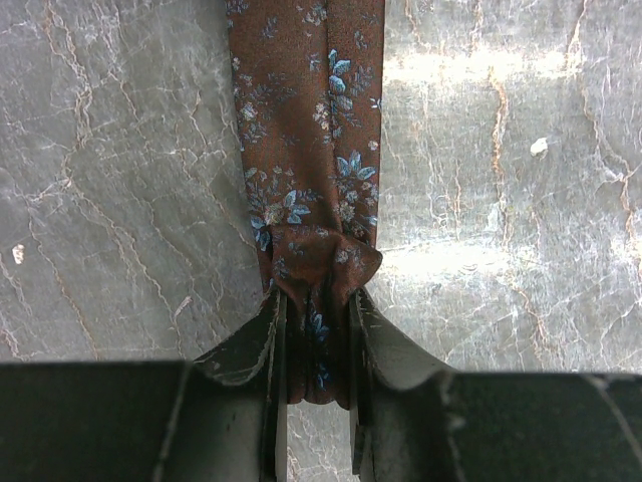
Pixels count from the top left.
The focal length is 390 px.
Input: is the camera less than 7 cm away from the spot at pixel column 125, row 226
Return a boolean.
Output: False
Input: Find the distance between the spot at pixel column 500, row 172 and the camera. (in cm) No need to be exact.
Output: Around 15 cm.
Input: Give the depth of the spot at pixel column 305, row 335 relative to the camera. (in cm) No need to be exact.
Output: Around 13 cm.
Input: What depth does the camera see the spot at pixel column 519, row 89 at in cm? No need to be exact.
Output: Around 14 cm.
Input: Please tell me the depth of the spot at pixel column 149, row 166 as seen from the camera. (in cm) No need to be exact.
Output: Around 14 cm.
